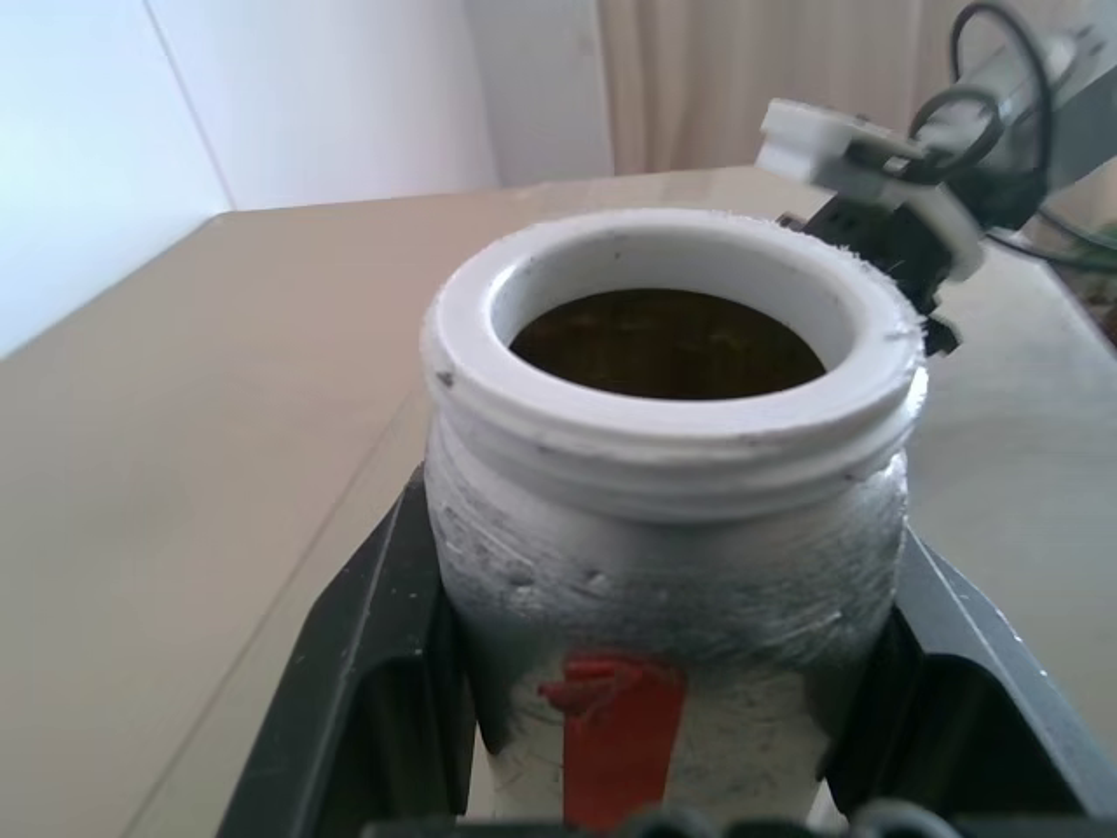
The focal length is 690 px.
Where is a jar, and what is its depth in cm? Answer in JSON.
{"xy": [672, 365], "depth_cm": 7.5}
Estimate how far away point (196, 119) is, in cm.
74.6
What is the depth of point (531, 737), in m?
0.066
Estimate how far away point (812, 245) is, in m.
0.064
